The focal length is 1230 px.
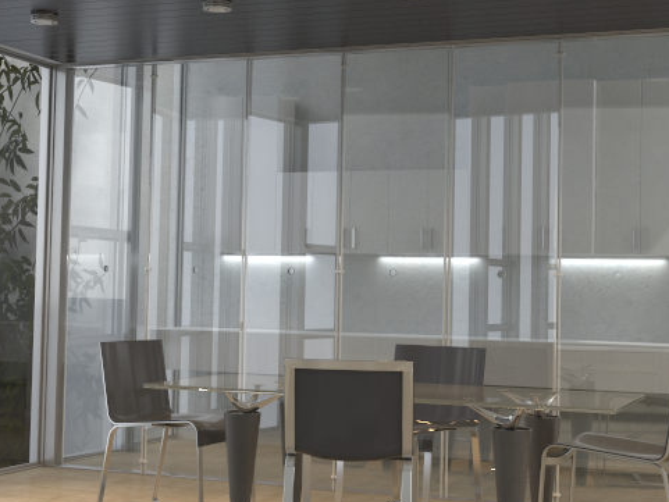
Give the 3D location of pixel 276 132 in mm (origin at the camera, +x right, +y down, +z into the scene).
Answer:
(-367, -744, 7741)

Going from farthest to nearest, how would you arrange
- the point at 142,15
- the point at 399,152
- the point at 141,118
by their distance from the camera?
the point at 141,118
the point at 399,152
the point at 142,15

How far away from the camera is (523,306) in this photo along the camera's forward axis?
7094 millimetres

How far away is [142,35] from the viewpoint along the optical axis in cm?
728

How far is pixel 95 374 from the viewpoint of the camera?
26.7 ft

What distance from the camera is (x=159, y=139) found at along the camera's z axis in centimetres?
801

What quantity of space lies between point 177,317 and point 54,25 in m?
2.02

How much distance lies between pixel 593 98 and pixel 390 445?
9.10 ft

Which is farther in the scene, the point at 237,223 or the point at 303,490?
the point at 237,223

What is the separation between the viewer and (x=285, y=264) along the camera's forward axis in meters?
7.67

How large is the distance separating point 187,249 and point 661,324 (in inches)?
118

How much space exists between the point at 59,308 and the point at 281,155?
1.89 meters

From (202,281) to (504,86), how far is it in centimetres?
228

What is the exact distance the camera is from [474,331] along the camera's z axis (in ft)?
23.7

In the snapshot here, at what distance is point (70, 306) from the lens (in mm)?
8273

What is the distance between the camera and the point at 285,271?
7.67m

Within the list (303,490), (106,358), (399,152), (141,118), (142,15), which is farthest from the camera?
(141,118)

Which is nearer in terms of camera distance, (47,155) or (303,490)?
(303,490)

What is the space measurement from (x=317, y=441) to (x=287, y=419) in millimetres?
158

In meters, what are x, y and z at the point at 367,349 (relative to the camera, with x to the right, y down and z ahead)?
(0.20, 0.59, 7.43)

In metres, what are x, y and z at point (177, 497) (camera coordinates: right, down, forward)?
(-0.91, 1.42, 7.14)

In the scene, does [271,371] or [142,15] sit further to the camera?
[271,371]

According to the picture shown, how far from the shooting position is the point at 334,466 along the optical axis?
7.47 metres
